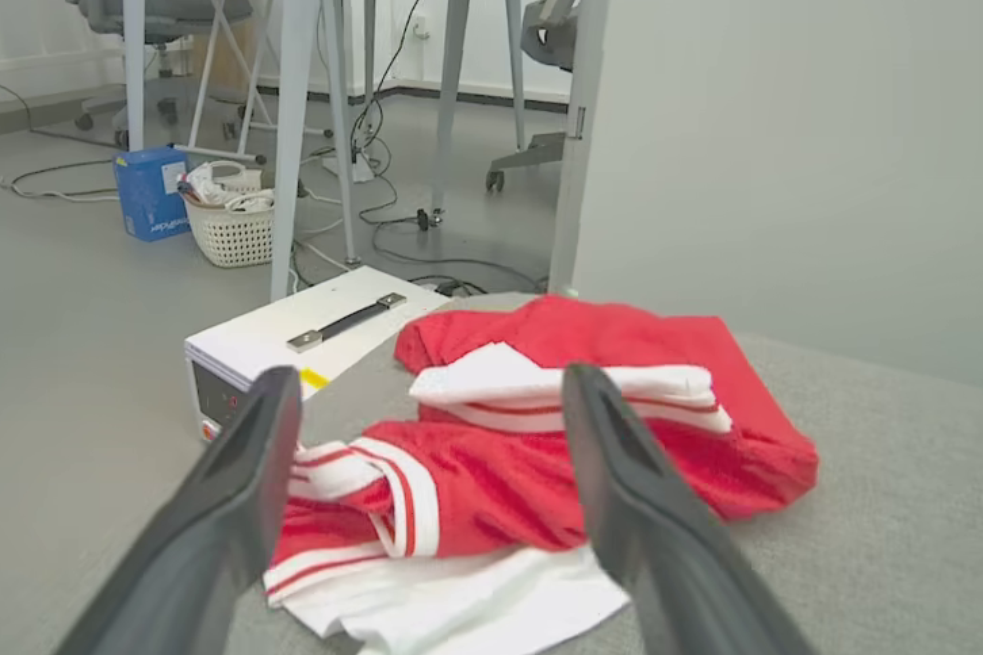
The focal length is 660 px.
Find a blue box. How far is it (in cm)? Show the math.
Pixel: (149, 169)
Edge pixels: (148, 149), (160, 238)
Apparent size = sqrt((160 - 148)**2 + (238 - 149)**2) = 90 px
True size ~ 21.1 cm
Depth = focal length * true size / apparent size = 660 * 21.1 / 90 = 154.7 cm
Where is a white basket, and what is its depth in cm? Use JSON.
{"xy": [233, 233], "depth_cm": 141.4}
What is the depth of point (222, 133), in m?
2.46
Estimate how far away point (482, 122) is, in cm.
264.6
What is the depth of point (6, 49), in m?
2.55
